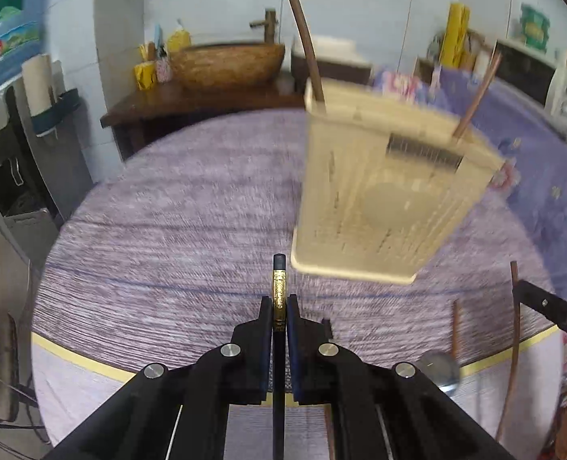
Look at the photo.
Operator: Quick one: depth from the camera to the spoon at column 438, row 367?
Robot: ~16.2 cm
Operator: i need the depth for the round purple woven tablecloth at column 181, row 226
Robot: ~25.9 cm
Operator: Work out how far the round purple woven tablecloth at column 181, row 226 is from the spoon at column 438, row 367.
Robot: ~29.7 cm
